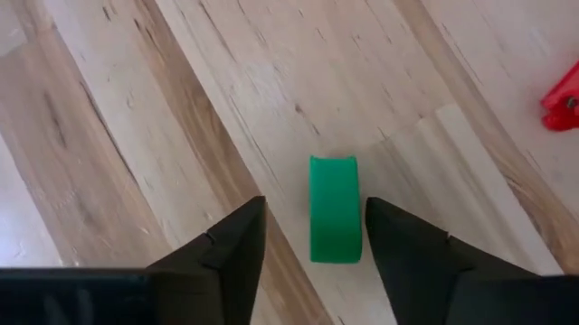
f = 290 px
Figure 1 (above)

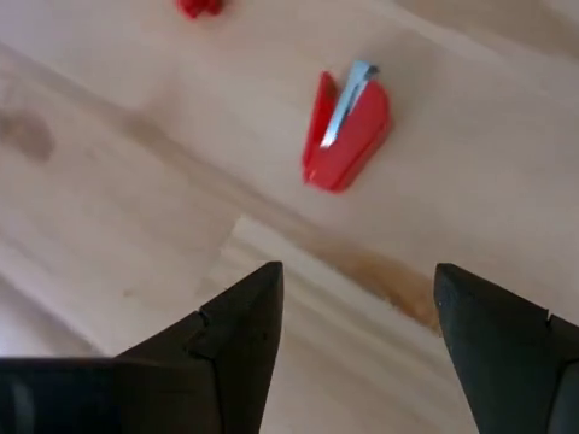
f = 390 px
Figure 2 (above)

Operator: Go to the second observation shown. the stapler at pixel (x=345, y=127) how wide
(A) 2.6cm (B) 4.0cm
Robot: (A)
